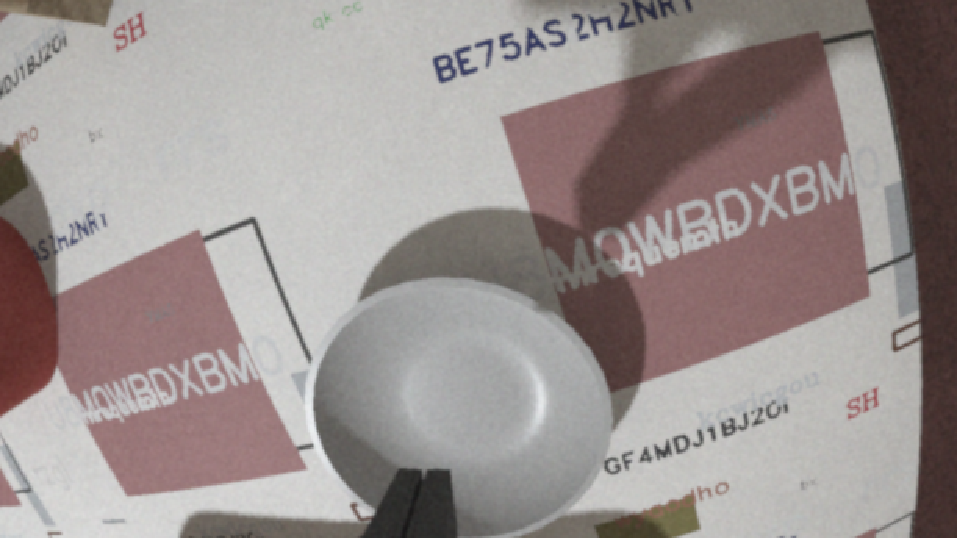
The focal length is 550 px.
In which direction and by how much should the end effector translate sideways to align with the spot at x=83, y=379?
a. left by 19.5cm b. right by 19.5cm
a. left by 19.5cm
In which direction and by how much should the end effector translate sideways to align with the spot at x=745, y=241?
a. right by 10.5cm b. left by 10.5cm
a. right by 10.5cm
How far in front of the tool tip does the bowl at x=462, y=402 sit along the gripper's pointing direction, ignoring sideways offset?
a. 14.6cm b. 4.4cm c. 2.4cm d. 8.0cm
d. 8.0cm
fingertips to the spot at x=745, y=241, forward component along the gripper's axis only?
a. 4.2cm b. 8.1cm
b. 8.1cm
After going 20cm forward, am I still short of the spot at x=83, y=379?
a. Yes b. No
b. No
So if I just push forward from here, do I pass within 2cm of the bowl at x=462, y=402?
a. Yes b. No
a. Yes
